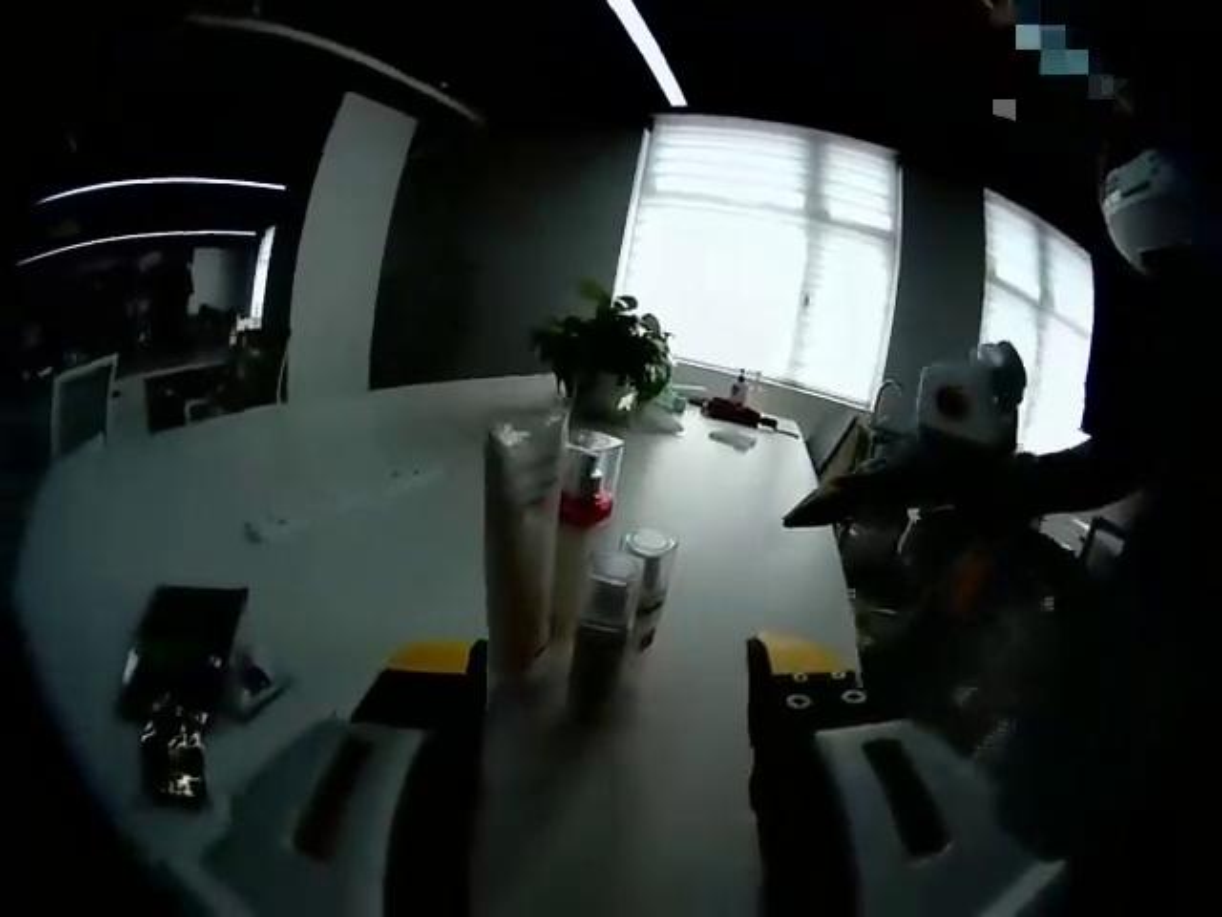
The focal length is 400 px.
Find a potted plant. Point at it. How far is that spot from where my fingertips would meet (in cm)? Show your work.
Where the fingertips would meet: at (610, 613), depth ≈ 12.4 cm
Potted plant: at (608, 354), depth ≈ 100.2 cm
Forward = object depth - fingertip depth = 100.2 - 12.4 = 87.8 cm
Right of the fingertips ≈ -2.3 cm
Down from the fingertips ≈ -31.5 cm
Straight-line distance = √(forward² + right² + down²) = √(87.8² + (-2.3)² + (-31.5)²) = 93.3 cm
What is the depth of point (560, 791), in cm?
16.6
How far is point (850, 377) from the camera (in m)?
2.115
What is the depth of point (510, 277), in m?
2.706
